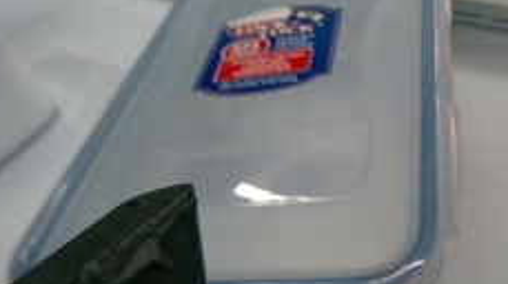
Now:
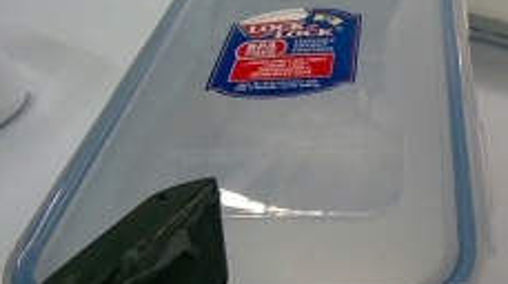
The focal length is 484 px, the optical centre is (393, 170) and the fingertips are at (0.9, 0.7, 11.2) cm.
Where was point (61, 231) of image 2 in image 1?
[60, 226]
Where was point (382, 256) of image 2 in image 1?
[348, 238]
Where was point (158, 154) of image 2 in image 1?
[148, 152]
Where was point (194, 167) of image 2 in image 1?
[179, 164]
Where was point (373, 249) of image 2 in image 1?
[340, 232]
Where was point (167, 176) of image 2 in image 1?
[154, 173]
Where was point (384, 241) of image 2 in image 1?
[351, 224]
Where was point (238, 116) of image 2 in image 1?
[221, 114]
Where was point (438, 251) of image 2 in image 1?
[401, 231]
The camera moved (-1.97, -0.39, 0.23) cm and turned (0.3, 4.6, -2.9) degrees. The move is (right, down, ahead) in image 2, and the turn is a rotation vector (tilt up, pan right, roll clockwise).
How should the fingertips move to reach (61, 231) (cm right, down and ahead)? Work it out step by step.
Same point in image 1: (60, 226)
Lens distortion: small
With the camera's turn undone = (60, 226) rotated by (-0.3, -4.6, 2.9) degrees = (-4, 213)
Disparity in x = -4 - 61 = -65 px
Pixels from centre = -4 - 393 = -397 px
Depth = (focal length * move right - pixels from centre * move ahead) / disparity = (484 * (-1.97) - (-397) * 0.23) / (-65) = (-953.48 - (-91.31)) / (-65) = -862.17 / (-65) = 13.3 cm
Right of the camera = (x - centre x) * depth / focal length = (61 - 393) * 13.3 / 484 = -9.1 cm
Down from the camera = (y - centre y) * depth / focal length = (231 - 170) * 13.3 / 484 = 1.7 cm
Offset = (right, down, depth) - fingertips = (-9.1, 1.7, 13.3) - (0.9, 0.7, 11.2) = (-10.0, 1.0, 2.1) cm
Would closing now pinch that exact spot? no
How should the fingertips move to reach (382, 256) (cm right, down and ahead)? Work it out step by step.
Same point in image 1: (348, 238)
Lens distortion: small
With the camera's turn undone = (348, 238) rotated by (-0.3, -4.6, 2.9) degrees = (305, 238)
Disparity in x = 305 - 382 = -77 px
Pixels from centre = 305 - 393 = -88 px
Depth = (focal length * move right - pixels from centre * move ahead) / disparity = (484 * (-1.97) - (-88) * 0.23) / (-77) = (-953.48 - (-20.24)) / (-77) = -933.24 / (-77) = 12.1 cm
Right of the camera = (x - centre x) * depth / focal length = (382 - 393) * 12.1 / 484 = -0.3 cm
Down from the camera = (y - centre y) * depth / focal length = (256 - 170) * 12.1 / 484 = 2.1 cm
Offset = (right, down, depth) - fingertips = (-0.3, 2.1, 12.1) - (0.9, 0.7, 11.2) = (-1.2, 1.4, 0.9) cm
Would closing now pinch that exact spot? maybe
